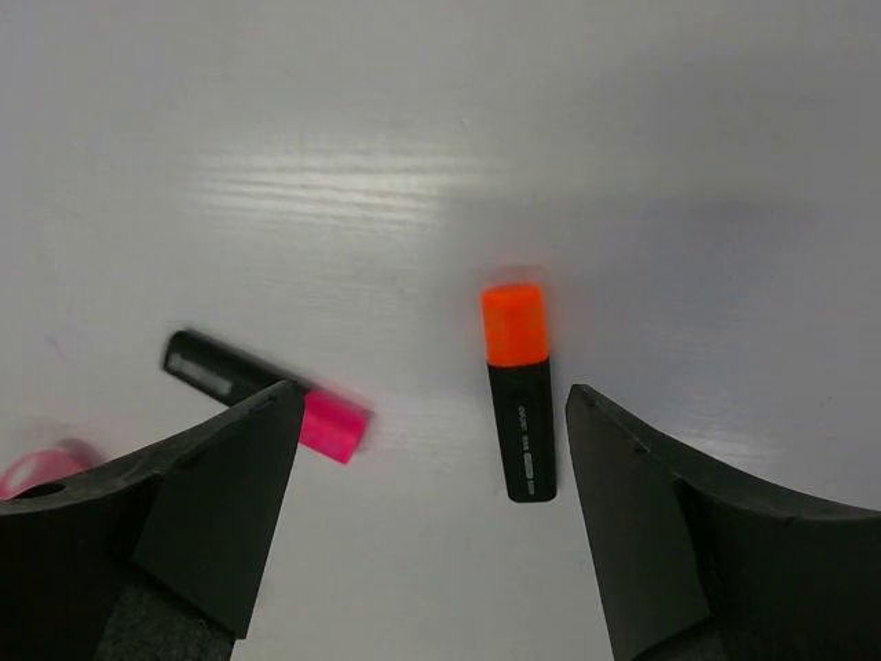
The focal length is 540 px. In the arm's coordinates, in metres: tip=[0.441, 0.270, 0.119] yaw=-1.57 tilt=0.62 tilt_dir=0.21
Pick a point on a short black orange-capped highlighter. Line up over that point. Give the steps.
Short black orange-capped highlighter: pixel (518, 391)
Going straight down, the gripper lands at: (474, 312)
Gap right in the picture ~ 0.021 m
Gap up in the picture ~ -0.032 m
Picture right, in the arm's axes = (cos(yaw), sin(yaw)) = (cos(-1.57), sin(-1.57)) = (0.001, -1.000)
Picture up, in the arm's axes = (-sin(yaw), cos(yaw)) = (1.000, 0.001)
Move = gap right * picture right + gap up * picture up = 0.021 * (0.001, -1.000) + (-0.032) * (1.000, 0.001) = (-0.032, -0.021) m
Target = tip + move = (0.441, 0.270) + (-0.032, -0.021) = (0.409, 0.249) m
Distance to move = sqrt((-0.032)**2 + (-0.021)**2) = 0.038 m
Lined up before moving (within 0.02 m)? 0.038 >= 0.02, so no
